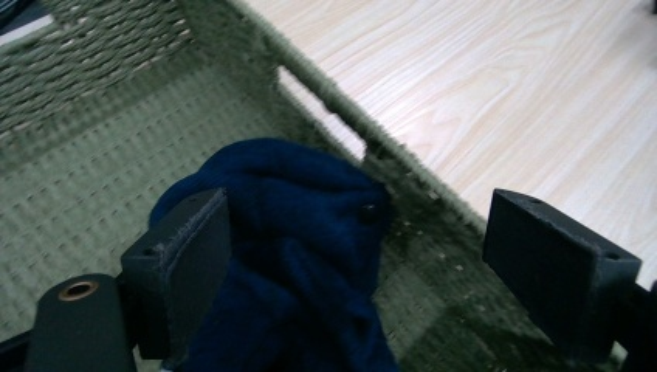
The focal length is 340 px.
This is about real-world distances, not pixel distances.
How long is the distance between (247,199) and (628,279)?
15.9cm

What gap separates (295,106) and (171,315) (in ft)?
0.61

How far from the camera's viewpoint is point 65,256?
0.24m

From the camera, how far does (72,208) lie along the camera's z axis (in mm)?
258

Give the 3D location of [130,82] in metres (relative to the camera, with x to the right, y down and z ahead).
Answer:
(-0.182, -0.095, 0.307)

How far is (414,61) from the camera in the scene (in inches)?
13.22

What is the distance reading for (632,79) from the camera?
339 millimetres

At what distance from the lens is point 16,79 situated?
0.26 meters

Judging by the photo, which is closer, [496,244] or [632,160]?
[496,244]

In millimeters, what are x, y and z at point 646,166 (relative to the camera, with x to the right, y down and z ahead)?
(284, -18, 298)

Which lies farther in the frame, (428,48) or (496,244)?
(428,48)

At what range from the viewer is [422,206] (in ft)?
0.58

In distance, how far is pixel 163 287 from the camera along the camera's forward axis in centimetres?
6.3

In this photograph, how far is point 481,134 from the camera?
0.998ft

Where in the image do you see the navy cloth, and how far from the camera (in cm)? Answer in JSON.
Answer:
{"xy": [295, 233], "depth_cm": 18.0}

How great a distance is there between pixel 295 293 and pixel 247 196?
5.8cm

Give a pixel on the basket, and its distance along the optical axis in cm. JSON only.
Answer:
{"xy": [93, 140], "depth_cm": 28.3}

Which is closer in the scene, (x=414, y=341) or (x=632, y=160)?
(x=414, y=341)

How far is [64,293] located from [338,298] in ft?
0.43
